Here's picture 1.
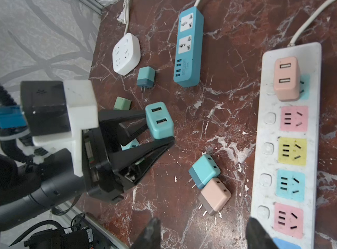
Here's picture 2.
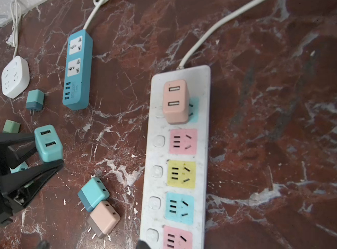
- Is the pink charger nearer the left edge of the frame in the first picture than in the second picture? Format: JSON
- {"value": "no"}
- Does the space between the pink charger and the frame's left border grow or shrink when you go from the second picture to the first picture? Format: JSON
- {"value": "grow"}
